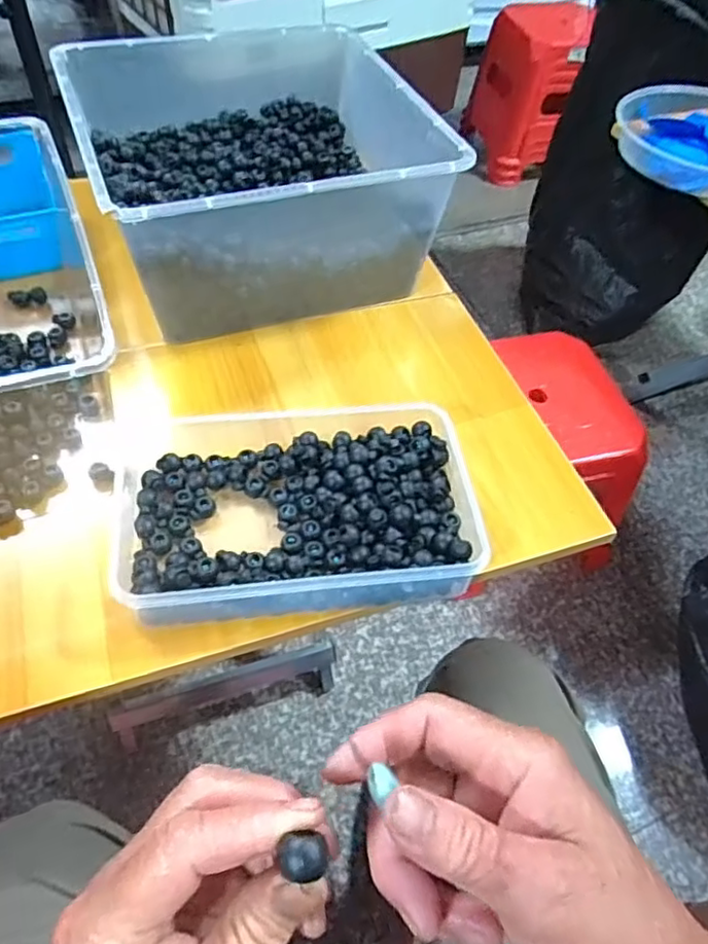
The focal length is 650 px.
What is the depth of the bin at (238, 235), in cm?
60.8
